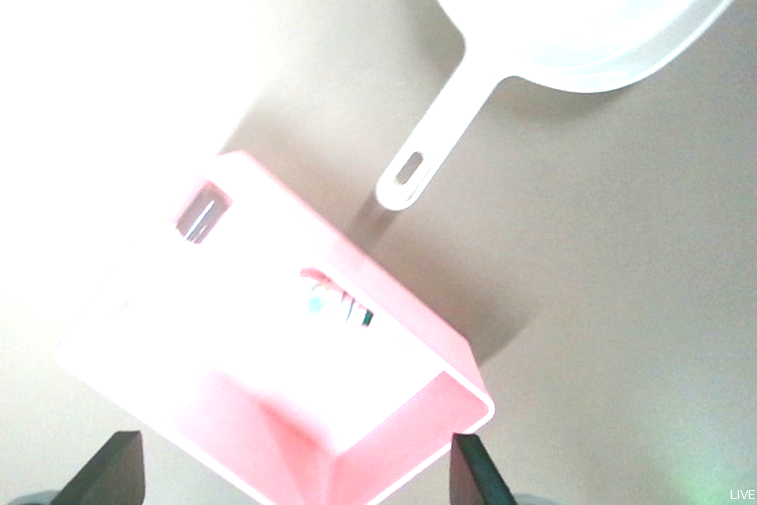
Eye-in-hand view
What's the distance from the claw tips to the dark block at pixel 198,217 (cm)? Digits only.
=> 35.5
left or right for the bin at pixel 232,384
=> left
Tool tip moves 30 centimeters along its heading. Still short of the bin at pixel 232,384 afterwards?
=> yep
